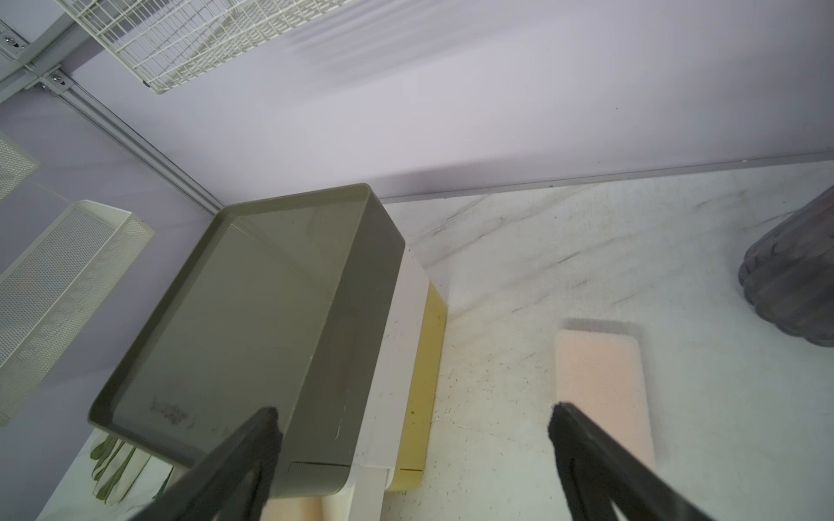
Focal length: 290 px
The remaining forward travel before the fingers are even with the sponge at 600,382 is 13.3 centimeters.
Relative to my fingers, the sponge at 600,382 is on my right.
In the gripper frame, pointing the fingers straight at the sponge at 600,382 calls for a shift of 17.4 centimeters right and 13.3 centimeters down.
